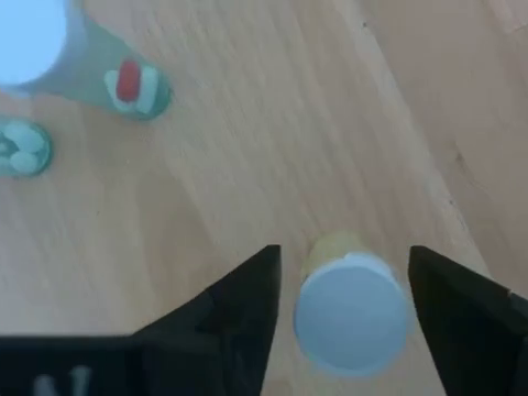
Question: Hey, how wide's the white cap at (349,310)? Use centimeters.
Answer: 2.6 centimeters

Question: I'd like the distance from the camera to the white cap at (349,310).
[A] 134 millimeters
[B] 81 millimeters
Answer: B

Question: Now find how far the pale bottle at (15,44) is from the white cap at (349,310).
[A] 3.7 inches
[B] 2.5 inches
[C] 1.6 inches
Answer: A

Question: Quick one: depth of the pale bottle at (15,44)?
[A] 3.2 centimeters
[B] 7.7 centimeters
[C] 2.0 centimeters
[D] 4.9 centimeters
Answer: B

